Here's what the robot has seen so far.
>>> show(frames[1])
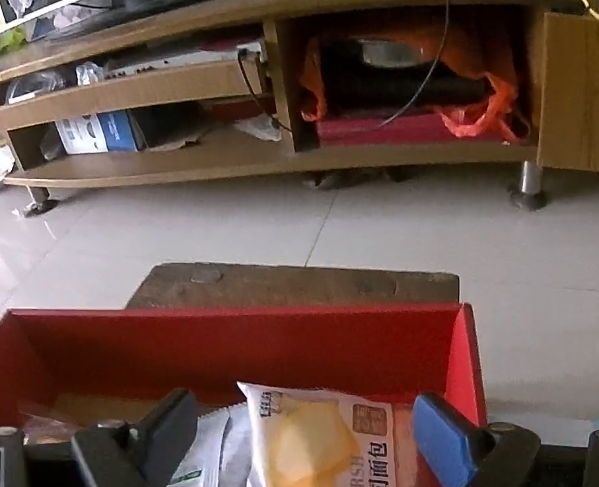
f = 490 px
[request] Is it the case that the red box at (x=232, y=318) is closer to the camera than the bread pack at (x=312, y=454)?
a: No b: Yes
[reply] a
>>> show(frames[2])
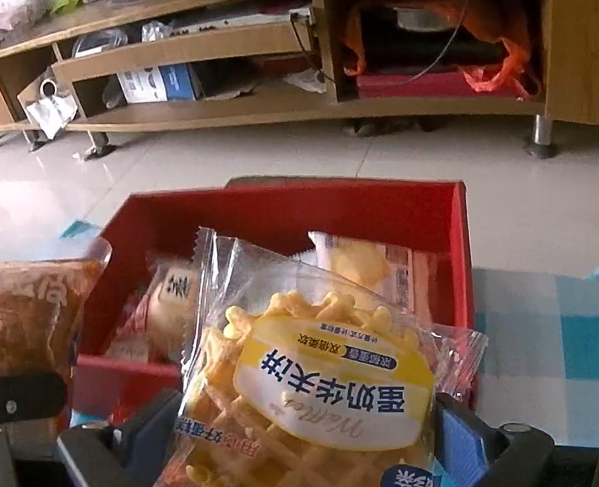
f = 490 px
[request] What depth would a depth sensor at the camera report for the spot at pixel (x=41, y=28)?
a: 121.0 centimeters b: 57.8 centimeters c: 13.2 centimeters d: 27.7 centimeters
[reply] a
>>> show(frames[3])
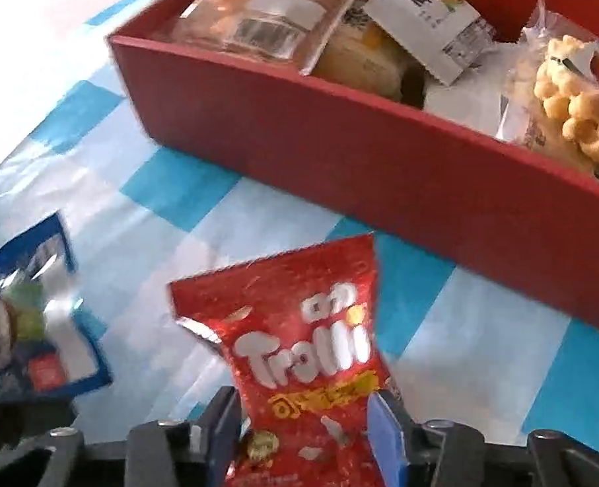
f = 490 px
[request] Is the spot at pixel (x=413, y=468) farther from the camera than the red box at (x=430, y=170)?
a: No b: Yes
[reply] a
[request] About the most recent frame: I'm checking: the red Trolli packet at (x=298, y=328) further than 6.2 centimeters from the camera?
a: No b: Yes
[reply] b
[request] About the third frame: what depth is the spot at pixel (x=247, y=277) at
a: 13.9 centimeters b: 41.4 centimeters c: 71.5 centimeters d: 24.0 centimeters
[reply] a
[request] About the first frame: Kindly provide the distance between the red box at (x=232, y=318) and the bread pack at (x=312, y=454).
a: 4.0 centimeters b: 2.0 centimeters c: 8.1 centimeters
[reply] c
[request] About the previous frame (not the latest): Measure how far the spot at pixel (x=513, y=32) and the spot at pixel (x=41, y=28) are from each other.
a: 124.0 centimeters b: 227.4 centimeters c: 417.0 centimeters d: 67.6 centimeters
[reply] a
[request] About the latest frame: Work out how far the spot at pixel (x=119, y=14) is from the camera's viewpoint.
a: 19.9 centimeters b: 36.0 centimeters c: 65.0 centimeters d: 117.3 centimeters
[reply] b
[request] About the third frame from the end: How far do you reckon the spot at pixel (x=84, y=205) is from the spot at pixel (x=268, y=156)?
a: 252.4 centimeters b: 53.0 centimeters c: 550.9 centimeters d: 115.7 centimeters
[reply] b
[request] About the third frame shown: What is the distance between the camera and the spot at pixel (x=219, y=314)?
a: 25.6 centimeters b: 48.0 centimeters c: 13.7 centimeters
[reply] c
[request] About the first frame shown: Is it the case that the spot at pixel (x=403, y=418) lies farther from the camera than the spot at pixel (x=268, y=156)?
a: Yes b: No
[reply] b
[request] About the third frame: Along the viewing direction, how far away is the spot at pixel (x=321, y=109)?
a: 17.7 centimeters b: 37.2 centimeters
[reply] a
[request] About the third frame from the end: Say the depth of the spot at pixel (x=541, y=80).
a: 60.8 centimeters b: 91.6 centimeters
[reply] a
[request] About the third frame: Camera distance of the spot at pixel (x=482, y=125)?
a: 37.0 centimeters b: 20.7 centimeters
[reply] b
